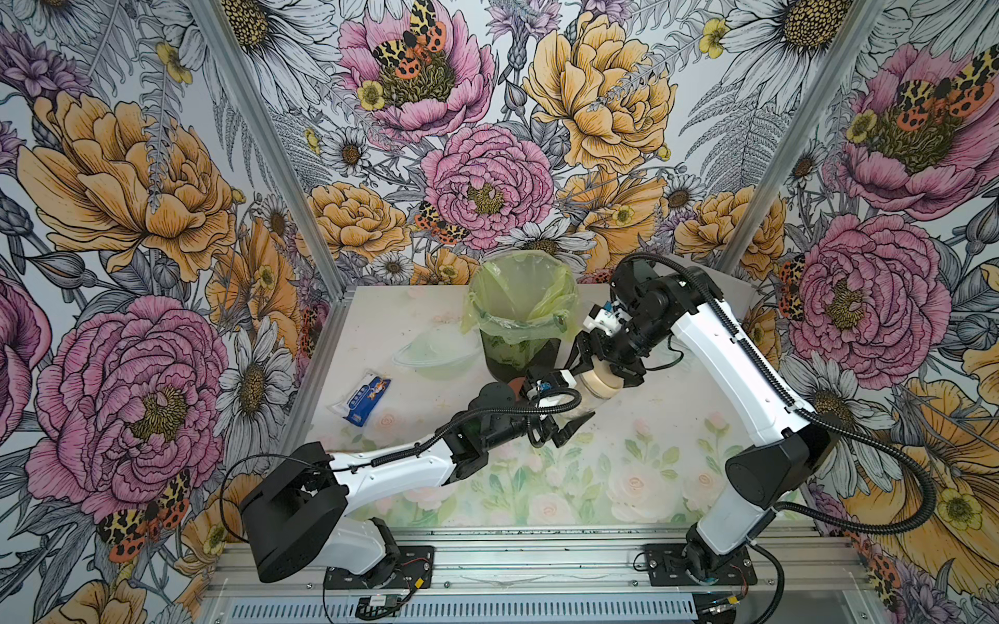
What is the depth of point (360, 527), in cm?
60.2
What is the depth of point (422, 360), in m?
1.075
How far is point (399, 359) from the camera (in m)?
1.074
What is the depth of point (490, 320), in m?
0.801
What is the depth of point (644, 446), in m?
0.913
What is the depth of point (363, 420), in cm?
93.6
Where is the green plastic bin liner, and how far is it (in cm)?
(516, 296), 93.4 cm
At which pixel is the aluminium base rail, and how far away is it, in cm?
(481, 575), 74.4 cm
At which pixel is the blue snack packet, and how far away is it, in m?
(359, 403), 0.948 m
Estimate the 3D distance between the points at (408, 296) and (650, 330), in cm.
83.0
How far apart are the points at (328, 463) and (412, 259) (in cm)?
82.1
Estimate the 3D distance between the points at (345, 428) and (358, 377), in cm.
13.1
